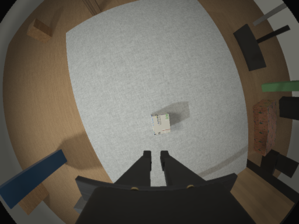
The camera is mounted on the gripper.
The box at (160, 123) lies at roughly 420 millimetres from the camera.
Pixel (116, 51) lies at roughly 466 millimetres from the camera.
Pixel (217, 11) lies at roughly 984 millimetres from the camera.
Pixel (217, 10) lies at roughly 980 millimetres from the camera.
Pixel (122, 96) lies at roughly 489 millimetres from the camera.
